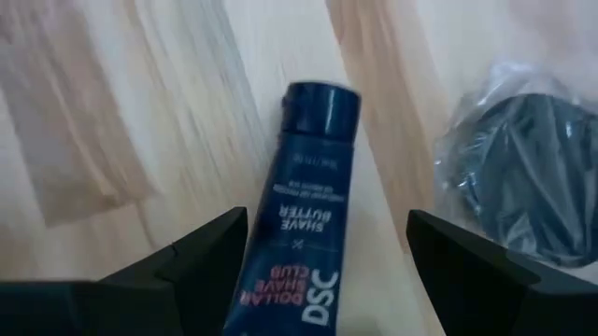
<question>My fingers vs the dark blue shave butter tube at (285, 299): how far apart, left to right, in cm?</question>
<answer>1.5 centimeters to the left</answer>
